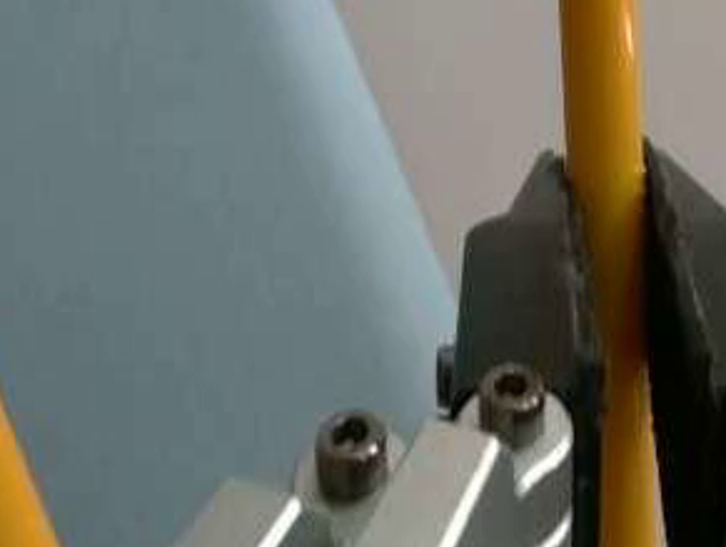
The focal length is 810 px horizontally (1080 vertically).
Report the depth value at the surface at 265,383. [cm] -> About 50.9 cm.
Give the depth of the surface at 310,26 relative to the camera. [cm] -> About 54.0 cm.
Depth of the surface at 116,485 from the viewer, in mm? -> About 514 mm.
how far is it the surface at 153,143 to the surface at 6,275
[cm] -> About 10.0 cm.
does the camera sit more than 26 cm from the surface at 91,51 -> Yep.
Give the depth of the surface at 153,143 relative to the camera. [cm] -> About 51.4 cm.
